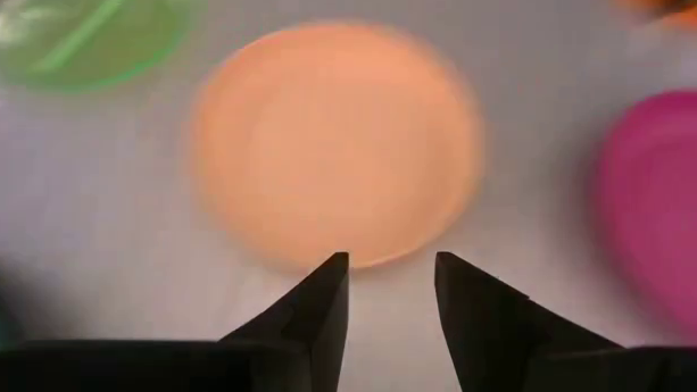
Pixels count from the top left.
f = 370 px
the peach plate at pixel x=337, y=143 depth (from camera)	25.7 cm
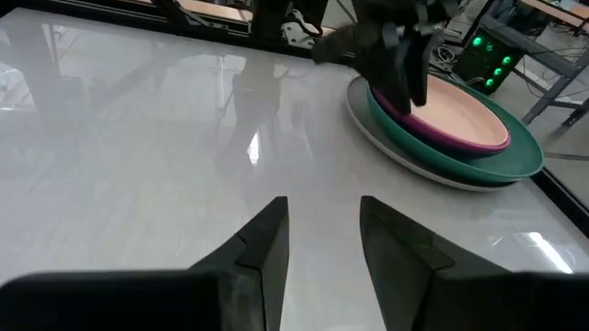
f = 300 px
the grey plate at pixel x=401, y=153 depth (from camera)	35.8 cm
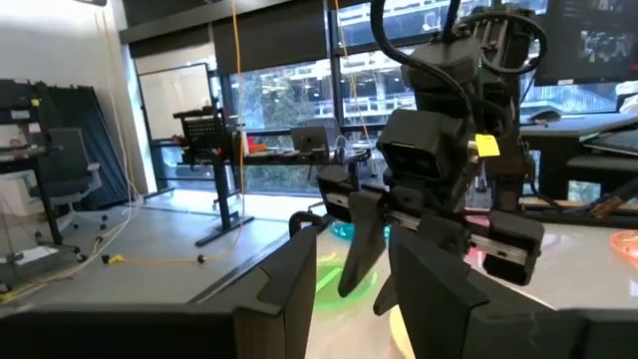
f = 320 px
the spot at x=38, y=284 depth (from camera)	229.8 cm
